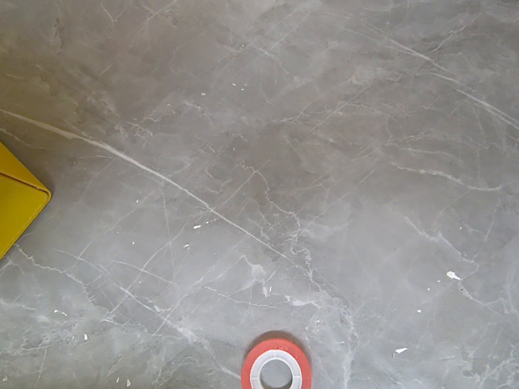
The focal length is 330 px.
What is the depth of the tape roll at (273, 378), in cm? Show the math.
Physical size ≈ 5.4 cm
Opposite edges: (241, 378), (311, 378)
Apparent size = 311 − 241 = 70 px
Depth = focal length × physical size ÷ apparent size = 330 × 5.4 ÷ 70 = 25.5 cm
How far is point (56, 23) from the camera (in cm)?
32.1
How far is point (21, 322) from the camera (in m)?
0.284
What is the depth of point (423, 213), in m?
0.262
